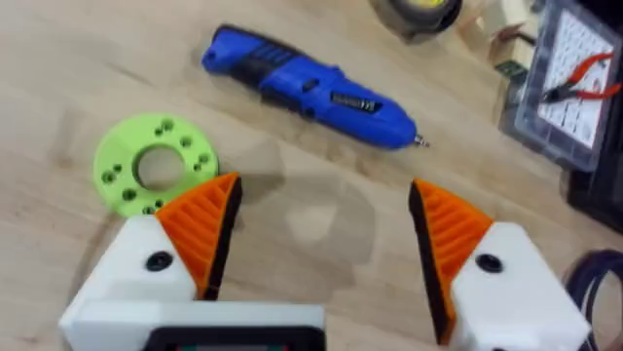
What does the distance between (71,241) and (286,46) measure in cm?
23.0

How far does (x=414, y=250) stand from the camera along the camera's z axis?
14.65 inches

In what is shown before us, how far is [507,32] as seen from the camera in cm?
40.2

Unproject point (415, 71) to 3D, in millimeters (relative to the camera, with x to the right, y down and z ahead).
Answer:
(109, -108, 392)

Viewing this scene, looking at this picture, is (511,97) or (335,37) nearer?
(335,37)

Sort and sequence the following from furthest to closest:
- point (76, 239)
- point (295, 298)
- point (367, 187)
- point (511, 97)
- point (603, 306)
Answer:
point (603, 306)
point (511, 97)
point (367, 187)
point (295, 298)
point (76, 239)

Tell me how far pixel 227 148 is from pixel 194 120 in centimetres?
3.7

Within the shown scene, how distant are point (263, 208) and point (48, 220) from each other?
0.531 ft

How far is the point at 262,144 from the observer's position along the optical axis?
0.325 m

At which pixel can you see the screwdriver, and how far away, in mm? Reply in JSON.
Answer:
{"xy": [307, 87], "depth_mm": 304}

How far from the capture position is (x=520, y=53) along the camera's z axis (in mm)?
409

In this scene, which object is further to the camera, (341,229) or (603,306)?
(603,306)

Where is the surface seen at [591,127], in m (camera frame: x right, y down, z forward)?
(0.333, -0.052, 0.429)

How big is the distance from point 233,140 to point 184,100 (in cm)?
5.3

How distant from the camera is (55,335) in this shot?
260mm

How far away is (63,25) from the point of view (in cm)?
27.9

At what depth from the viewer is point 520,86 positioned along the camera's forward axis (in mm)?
414

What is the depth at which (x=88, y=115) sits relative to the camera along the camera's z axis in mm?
279
